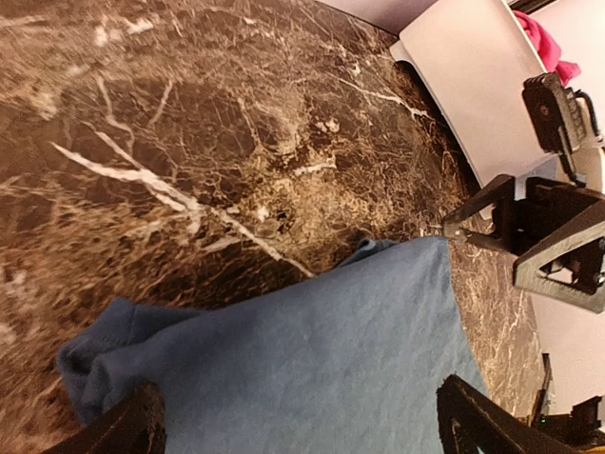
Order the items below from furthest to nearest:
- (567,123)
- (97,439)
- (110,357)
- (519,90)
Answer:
(519,90) > (567,123) > (110,357) > (97,439)

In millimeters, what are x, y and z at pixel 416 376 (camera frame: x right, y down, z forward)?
(73, 95, 186)

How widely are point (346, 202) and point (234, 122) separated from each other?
95 millimetres

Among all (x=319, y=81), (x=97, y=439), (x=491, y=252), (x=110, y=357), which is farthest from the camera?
(x=491, y=252)

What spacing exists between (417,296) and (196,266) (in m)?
0.14

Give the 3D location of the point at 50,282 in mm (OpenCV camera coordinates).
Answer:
(-99, 22, 101)

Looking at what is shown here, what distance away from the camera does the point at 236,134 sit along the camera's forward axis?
183 mm

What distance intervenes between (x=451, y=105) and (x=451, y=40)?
85 mm

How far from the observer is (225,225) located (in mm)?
163

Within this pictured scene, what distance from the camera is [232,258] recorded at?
159 mm

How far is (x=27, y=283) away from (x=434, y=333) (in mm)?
238

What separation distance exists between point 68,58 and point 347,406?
232 mm

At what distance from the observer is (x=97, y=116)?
0.430ft

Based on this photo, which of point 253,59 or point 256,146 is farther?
point 253,59

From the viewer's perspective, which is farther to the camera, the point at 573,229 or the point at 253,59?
the point at 253,59

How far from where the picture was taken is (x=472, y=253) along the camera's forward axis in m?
0.36

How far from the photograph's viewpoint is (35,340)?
0.09 meters

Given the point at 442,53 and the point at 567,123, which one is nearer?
the point at 567,123

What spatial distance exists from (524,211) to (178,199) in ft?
0.84

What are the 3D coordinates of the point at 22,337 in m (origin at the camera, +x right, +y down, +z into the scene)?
(-0.107, 0.042, 0.087)

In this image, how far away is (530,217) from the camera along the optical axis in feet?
0.72

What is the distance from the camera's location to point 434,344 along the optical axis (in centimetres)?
20.7

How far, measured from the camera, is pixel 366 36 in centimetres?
36.1
